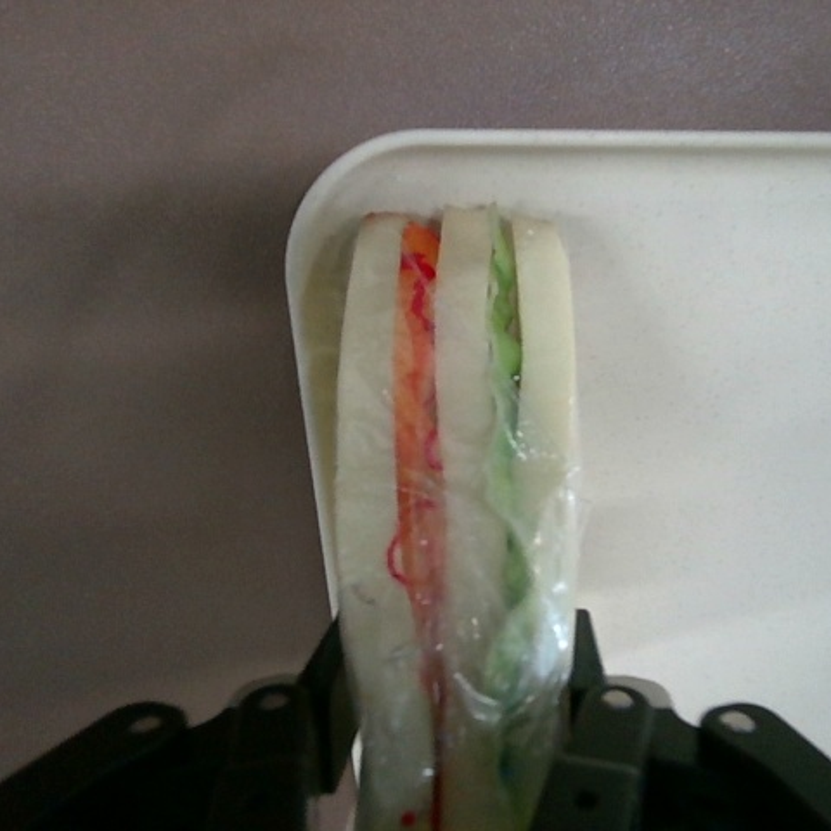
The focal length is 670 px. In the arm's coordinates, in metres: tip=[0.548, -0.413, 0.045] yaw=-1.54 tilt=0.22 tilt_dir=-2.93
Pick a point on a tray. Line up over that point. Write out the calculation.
Tray: pixel (821, 319)
Where the gripper would land: (470, 546)
Gap right in the picture ~ 0.096 m
Gap up in the picture ~ 0.068 m
Picture right, in the arm's axes = (cos(yaw), sin(yaw)) = (cos(-1.54), sin(-1.54)) = (0.031, -1.000)
Picture up, in the arm's axes = (-sin(yaw), cos(yaw)) = (1.000, 0.031)
Move = gap right * picture right + gap up * picture up = 0.096 * (0.031, -1.000) + 0.068 * (1.000, 0.031) = (0.071, -0.094) m
New position = tip + move = (0.548, -0.413) + (0.071, -0.094) = (0.619, -0.507) m
Length of the move = sqrt(0.071**2 + (-0.094)**2) = 0.118 m
Already lined up (within 0.02 m)? 0.118 >= 0.02, so no
